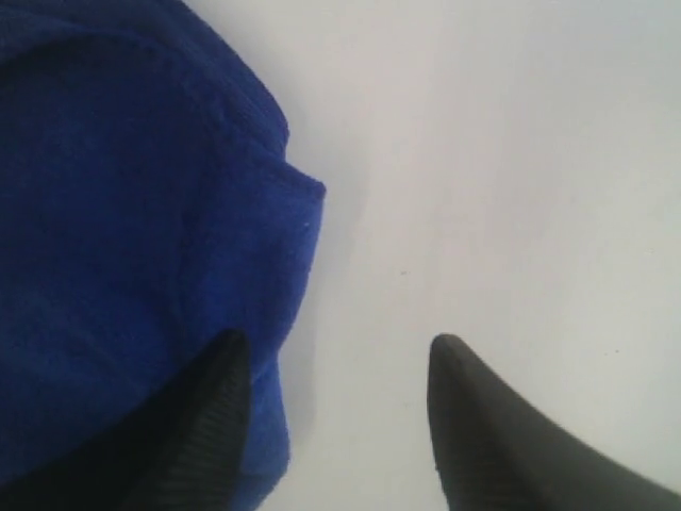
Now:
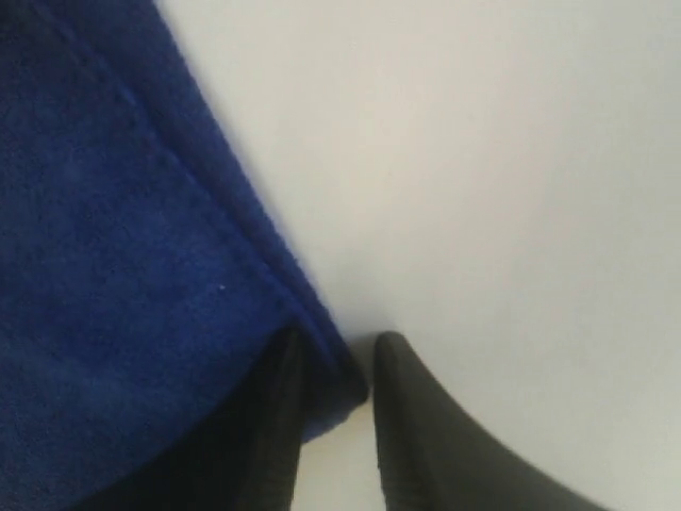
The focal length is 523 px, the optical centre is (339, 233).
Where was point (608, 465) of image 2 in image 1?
[343, 396]
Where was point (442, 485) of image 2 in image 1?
on the gripper
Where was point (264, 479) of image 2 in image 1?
on the gripper
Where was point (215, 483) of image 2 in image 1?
on the gripper
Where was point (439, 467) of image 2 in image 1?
on the gripper
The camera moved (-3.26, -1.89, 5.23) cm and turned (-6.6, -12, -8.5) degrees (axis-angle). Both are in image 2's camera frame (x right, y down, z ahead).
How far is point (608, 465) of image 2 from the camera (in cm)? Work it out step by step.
Match in image 1: (343, 396)
Lens distortion: small
Corrected for the turn = (343, 396) rotated by (6.6, 12, 8.5) degrees = (433, 341)
Parallax in x = 433 - 608 = -175 px
Pixels from centre = 433 - 339 = 94 px
Depth = (focal length × move right - pixels from centre × move ahead) / parallax = (523 × (-3.26) - 94 × 5.23) / (-175) = (-1704.98 - 491.62) / (-175) = -2196.6 / (-175) = 12.6 cm
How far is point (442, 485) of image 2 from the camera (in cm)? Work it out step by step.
Match in image 1: it moves with the camera, so can't triangulate
Estimated depth ≈ 6.4 cm
